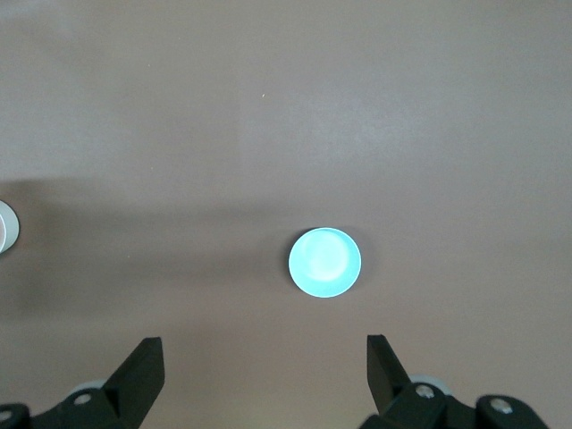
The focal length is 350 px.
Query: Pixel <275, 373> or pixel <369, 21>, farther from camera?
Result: Pixel <275, 373>
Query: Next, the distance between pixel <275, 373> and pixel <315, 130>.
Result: 0.451 m
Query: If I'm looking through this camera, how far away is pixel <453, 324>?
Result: 0.627 m
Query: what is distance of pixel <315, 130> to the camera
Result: 0.576 m
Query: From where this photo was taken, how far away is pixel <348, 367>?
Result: 0.646 m
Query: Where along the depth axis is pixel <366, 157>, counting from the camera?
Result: 0.582 m
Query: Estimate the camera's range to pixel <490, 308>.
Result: 0.621 m
